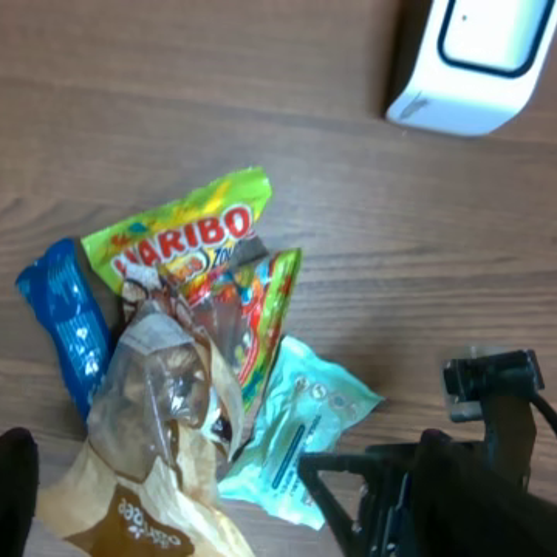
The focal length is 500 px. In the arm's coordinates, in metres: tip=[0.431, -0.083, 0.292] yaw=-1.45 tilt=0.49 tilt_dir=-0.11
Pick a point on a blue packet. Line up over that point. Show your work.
Blue packet: at (53, 287)
Going straight down, the gripper lands at: (175, 342)
Gap right in the image ≈ -0.081 m
Gap up in the image ≈ 0.033 m
Image right, in the arm's axes = (cos(yaw), sin(yaw)) = (cos(-1.45), sin(-1.45)) = (0.121, -0.993)
Image up, in the arm's axes = (-sin(yaw), cos(yaw)) = (0.993, 0.121)
Move = gap right · image right + gap up · image up = -0.081 · (0.121, -0.993) + 0.033 · (0.993, 0.121) = (0.023, 0.084) m
Target = tip + move = (0.431, -0.083) + (0.023, 0.084) = (0.454, 0.001) m
Length of the move = √(0.023² + 0.084²) = 0.087 m
Lined up before the move (within 0.02 m)? 0.087 ≥ 0.02, so no
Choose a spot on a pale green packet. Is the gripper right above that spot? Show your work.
Pale green packet: at (317, 399)
Going straight down, the gripper lands at: (175, 342)
Gap right in the image ≈ 0.106 m
Gap up in the image ≈ -0.048 m
Image right, in the arm's axes = (cos(yaw), sin(yaw)) = (cos(-1.45), sin(-1.45)) = (0.121, -0.993)
Image up, in the arm's axes = (-sin(yaw), cos(yaw)) = (0.993, 0.121)
Move = gap right · image right + gap up · image up = 0.106 · (0.121, -0.993) + (-0.048) · (0.993, 0.121) = (-0.035, -0.111) m
Target = tip + move = (0.431, -0.083) + (-0.035, -0.111) = (0.396, -0.194) m
Length of the move = √((-0.035)² + (-0.111)²) = 0.116 m
Lined up (within 0.02 m)? 0.116 ≥ 0.02, so no
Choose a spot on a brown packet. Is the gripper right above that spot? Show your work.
Brown packet: at (129, 505)
Going straight down, the gripper lands at: (175, 342)
Gap right in the image ≈ -0.027 m
Gap up in the image ≈ -0.098 m
Image right, in the arm's axes = (cos(yaw), sin(yaw)) = (cos(-1.45), sin(-1.45)) = (0.121, -0.993)
Image up, in the arm's axes = (-sin(yaw), cos(yaw)) = (0.993, 0.121)
Move = gap right · image right + gap up · image up = -0.027 · (0.121, -0.993) + (-0.098) · (0.993, 0.121) = (-0.101, 0.015) m
Target = tip + move = (0.431, -0.083) + (-0.101, 0.015) = (0.330, -0.068) m
Length of the move = √((-0.101)² + 0.015²) = 0.102 m
Lined up (within 0.02 m)? 0.102 ≥ 0.02, so no
